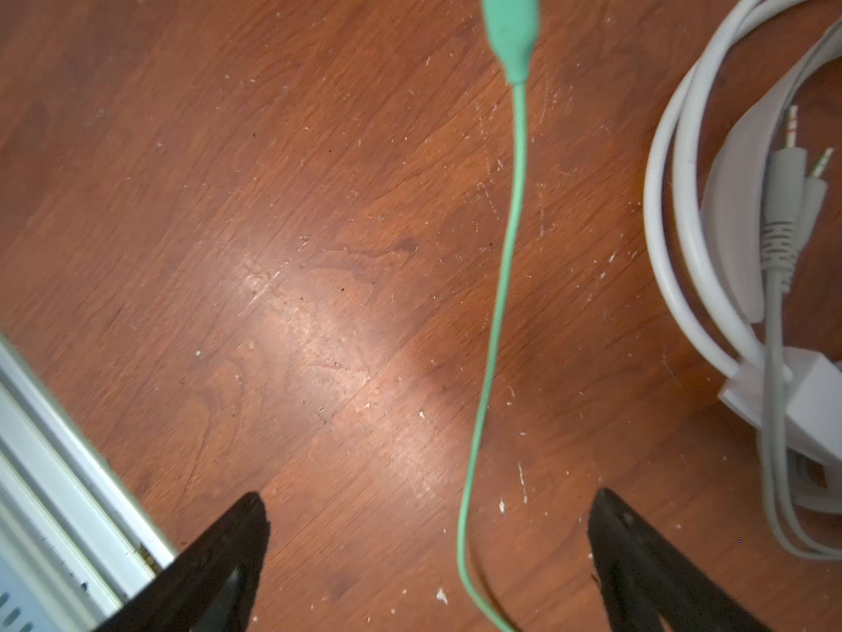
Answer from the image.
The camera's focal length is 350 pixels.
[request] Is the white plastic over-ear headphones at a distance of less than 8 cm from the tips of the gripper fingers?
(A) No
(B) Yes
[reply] (A)
